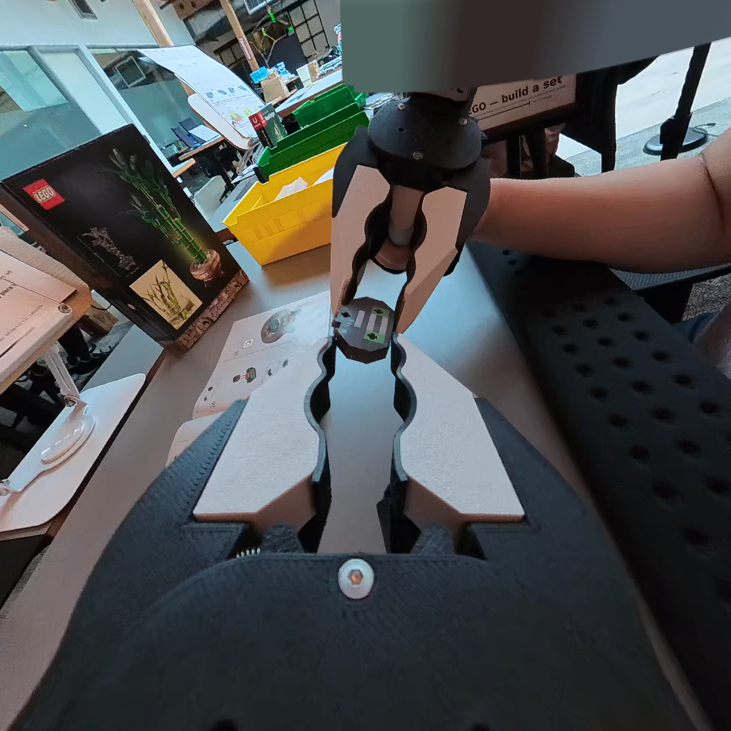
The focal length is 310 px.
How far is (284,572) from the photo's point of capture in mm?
51

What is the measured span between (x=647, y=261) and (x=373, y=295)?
0.917 ft

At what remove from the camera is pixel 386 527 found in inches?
8.52

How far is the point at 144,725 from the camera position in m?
0.037

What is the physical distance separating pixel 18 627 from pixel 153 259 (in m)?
0.422

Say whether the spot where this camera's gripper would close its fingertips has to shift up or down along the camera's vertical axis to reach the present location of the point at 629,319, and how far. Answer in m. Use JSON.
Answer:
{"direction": "up", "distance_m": 0.021}

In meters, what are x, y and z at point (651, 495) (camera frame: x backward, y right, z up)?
(-0.161, 0.150, -0.068)

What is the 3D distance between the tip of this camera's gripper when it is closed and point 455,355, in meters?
0.169

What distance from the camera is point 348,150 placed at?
19.2cm

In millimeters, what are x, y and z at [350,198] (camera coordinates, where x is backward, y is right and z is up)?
(-181, -9, 99)

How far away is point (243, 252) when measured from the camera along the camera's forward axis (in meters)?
0.718

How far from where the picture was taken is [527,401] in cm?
24.1

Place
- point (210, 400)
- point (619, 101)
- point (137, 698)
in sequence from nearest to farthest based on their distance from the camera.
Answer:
point (137, 698) < point (210, 400) < point (619, 101)

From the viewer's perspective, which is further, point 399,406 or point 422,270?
point 422,270

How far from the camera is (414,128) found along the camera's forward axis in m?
0.192

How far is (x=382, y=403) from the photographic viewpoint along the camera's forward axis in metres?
0.290

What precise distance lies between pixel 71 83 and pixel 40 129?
1.032 meters

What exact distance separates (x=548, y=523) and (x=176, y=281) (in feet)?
1.812

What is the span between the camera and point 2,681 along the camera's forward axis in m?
0.240

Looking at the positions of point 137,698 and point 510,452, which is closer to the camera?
point 137,698

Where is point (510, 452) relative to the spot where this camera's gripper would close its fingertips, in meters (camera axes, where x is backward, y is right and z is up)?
(0.076, 0.037, -0.036)

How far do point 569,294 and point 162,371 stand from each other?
544mm

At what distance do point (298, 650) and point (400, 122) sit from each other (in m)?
0.246

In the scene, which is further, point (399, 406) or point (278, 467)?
point (399, 406)

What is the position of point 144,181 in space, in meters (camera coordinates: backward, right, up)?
(-0.436, -0.315, 0.261)

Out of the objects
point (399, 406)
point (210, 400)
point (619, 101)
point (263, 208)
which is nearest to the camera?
point (399, 406)

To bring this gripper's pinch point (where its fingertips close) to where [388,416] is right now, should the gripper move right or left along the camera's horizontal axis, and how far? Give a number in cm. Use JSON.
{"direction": "right", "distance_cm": 2.1}
